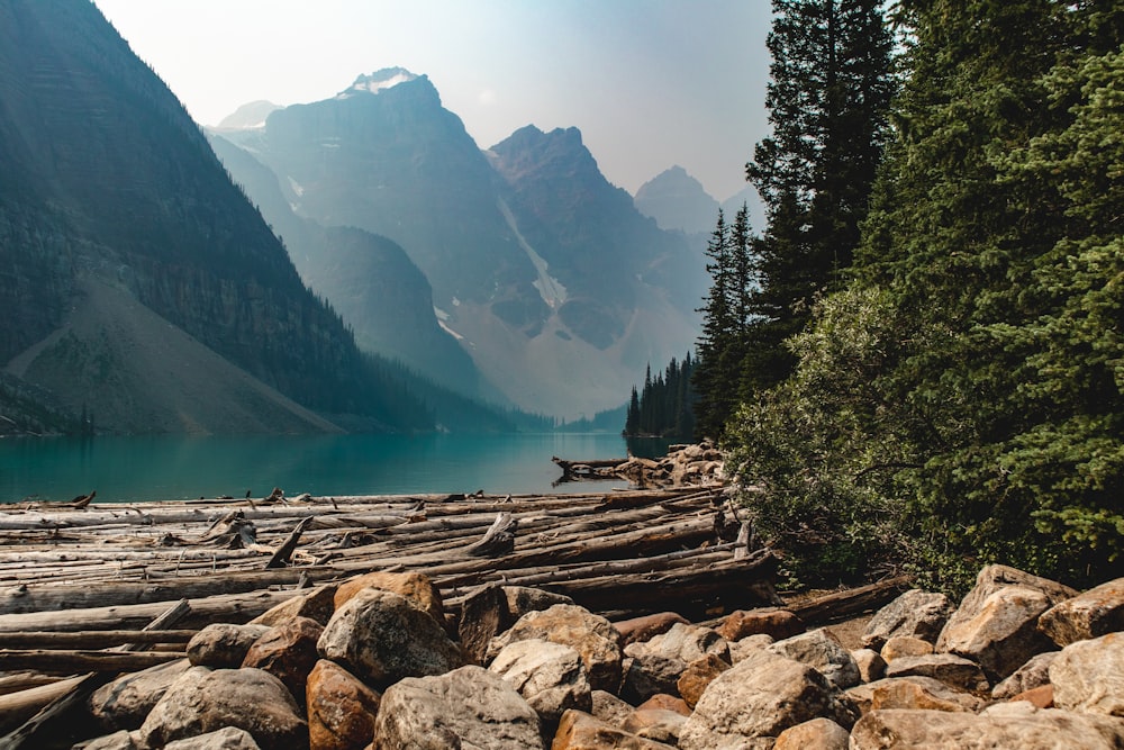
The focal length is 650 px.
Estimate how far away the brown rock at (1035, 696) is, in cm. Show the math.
Opposite edges: (1011, 698), (1053, 697)
Real size ≈ 37.8 cm
Size in pixels = √((1053 - 1011)² + (698 - 697)²) = 42 px
Distance from the camera = focal length · real size / size in pixels = 650 · 37.8 / 42 = 585.0 cm
